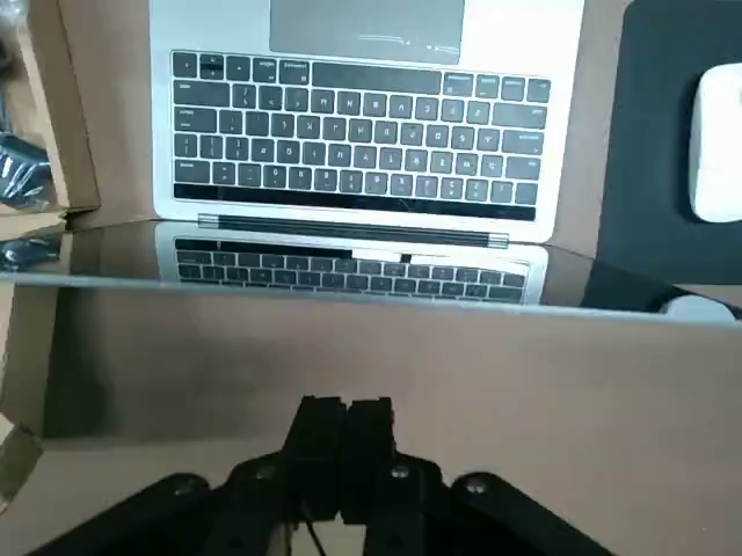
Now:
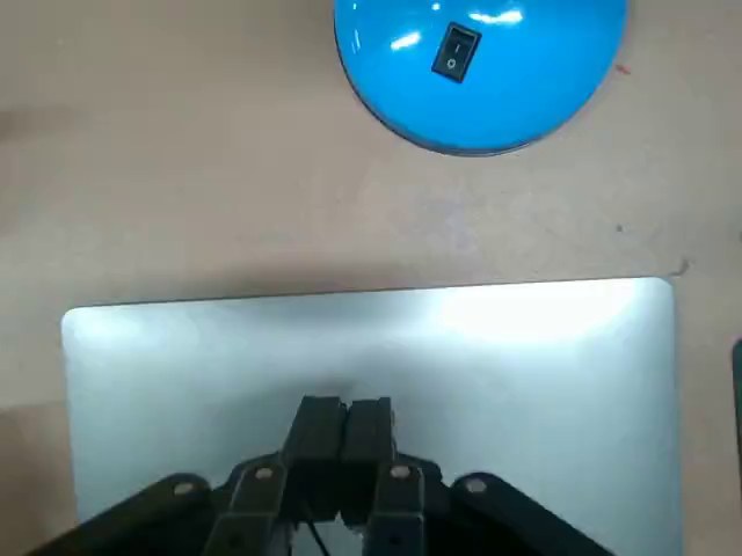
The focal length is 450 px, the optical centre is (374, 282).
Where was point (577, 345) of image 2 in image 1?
out of view
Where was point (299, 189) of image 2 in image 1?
out of view
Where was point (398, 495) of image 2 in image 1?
on the gripper
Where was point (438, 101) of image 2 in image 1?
out of view
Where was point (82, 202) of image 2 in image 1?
out of view
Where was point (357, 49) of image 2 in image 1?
out of view
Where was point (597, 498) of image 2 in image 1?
[518, 103]
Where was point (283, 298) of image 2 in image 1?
out of view
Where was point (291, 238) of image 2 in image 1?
out of view
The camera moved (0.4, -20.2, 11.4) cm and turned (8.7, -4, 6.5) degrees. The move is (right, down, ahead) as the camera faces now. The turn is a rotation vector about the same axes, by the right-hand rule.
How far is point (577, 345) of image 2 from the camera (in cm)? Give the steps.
Match in image 1: out of view, so can't triangulate
Estimated depth ≈ 21.9 cm
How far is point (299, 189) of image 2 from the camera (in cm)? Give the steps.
Match in image 1: out of view, so can't triangulate
Estimated depth ≈ 22.8 cm
